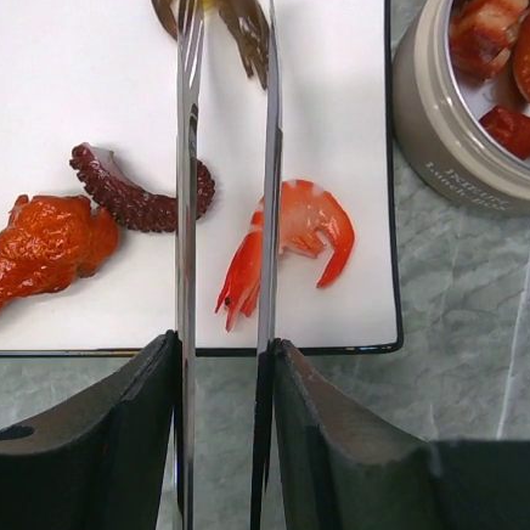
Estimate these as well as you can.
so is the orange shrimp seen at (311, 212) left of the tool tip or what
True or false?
false

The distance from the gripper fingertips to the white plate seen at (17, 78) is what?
around 15.6 cm

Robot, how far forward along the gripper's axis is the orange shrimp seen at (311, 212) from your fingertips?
around 7.9 cm

